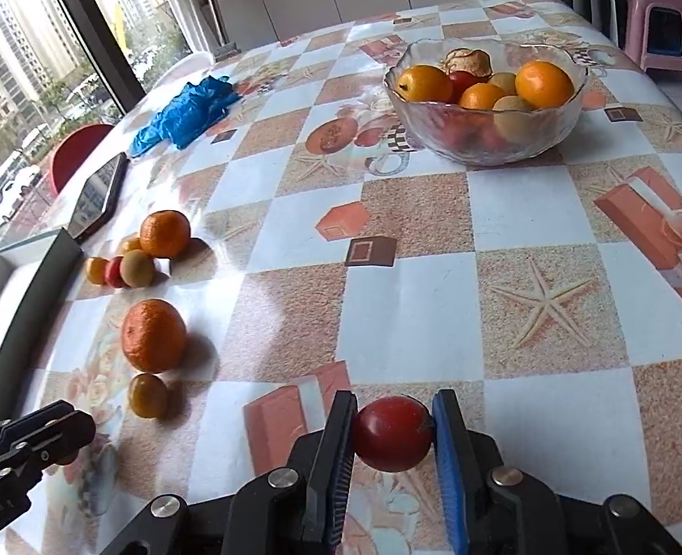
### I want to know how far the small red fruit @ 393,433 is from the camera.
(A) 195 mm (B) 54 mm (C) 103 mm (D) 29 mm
C

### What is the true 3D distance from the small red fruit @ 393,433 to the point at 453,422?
18 mm

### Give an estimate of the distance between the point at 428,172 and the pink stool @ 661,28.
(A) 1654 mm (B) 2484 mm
A

